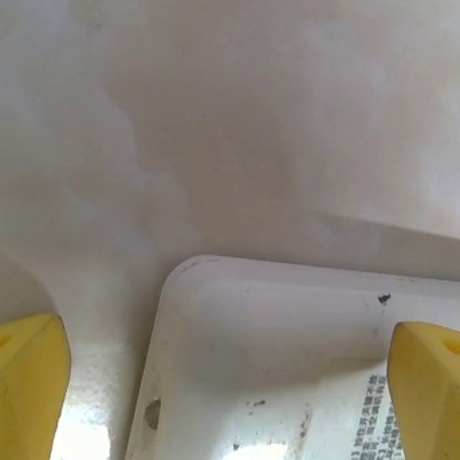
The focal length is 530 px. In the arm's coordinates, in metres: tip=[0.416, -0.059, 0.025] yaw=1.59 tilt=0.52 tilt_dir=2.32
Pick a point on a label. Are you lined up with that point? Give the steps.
Label: pixel (377, 449)
Where the gripper would land: (229, 345)
Gap right in the picture ≈ 0.028 m
Gap up in the picture ≈ -0.023 m
Picture right, in the arm's axes = (cos(yaw), sin(yaw)) = (cos(1.59), sin(1.59)) = (-0.019, 1.000)
Picture up, in the arm's axes = (-sin(yaw), cos(yaw)) = (-1.000, -0.019)
Move = gap right · picture right + gap up · picture up = 0.028 · (-0.019, 1.000) + (-0.023) · (-1.000, -0.019) = (0.022, 0.028) m
New position = tip + move = (0.416, -0.059) + (0.022, 0.028) = (0.438, -0.031) m
Length of the move = √(0.022² + 0.028²) = 0.036 m
Lined up (within 0.02 m)? 0.036 ≥ 0.02, so no
